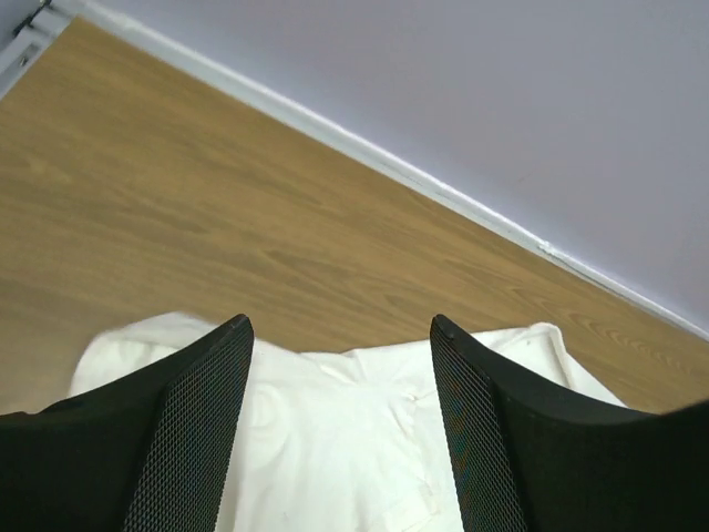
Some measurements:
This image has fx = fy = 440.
1. quick check: the white trim strip @ (366, 150) left or right of the tool tip
right
2. In this wrist-cam shot, is the white cloth @ (334, 444) on the left or the right side of the fingers?
left
